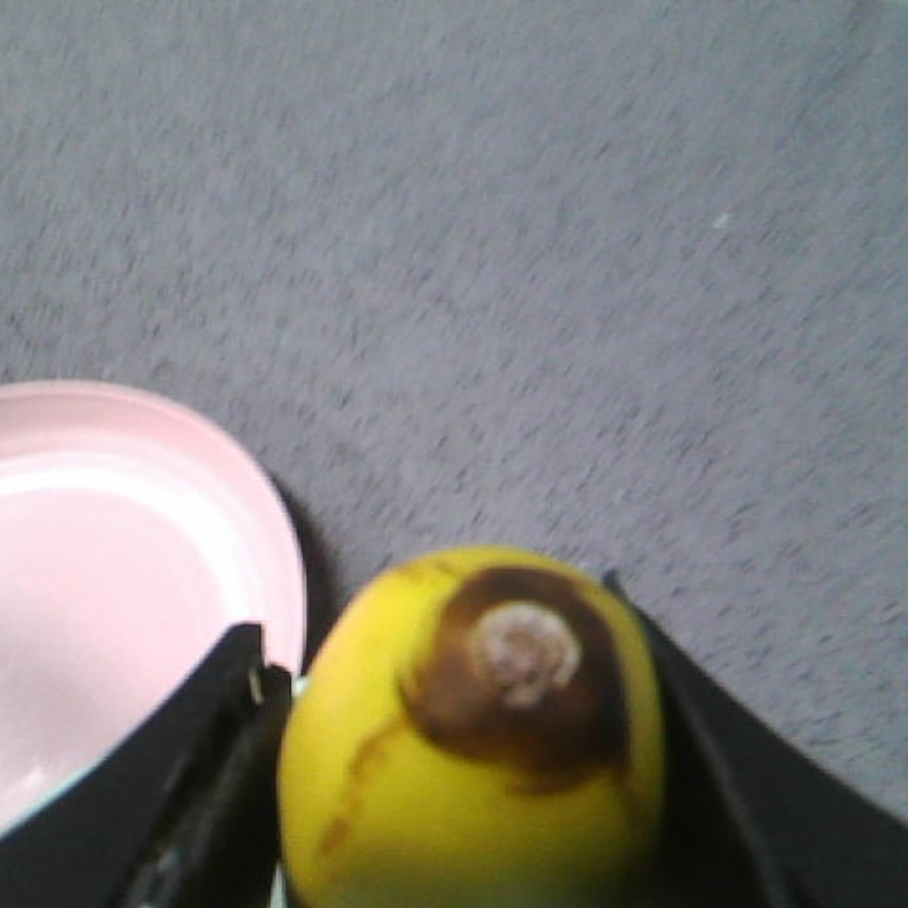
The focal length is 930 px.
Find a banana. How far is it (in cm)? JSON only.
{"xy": [473, 751], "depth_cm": 7.3}
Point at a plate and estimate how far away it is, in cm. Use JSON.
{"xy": [44, 547], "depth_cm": 32.3}
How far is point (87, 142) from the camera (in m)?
0.46
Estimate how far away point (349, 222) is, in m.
0.41
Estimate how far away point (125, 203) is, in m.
0.43
